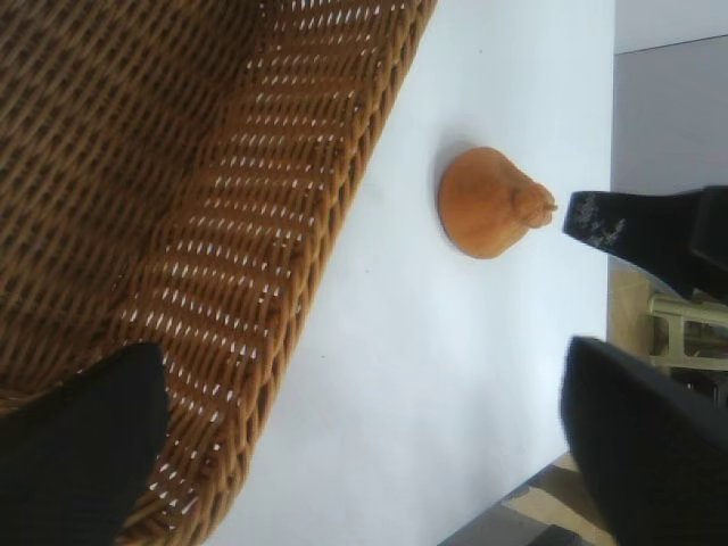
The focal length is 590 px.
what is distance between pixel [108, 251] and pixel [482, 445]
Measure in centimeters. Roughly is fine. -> 39 cm
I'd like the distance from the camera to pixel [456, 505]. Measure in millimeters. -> 501 mm
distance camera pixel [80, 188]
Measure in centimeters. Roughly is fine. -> 23 cm
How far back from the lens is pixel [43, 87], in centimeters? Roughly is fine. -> 22 cm
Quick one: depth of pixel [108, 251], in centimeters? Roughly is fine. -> 24 cm
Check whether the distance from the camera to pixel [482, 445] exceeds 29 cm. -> yes
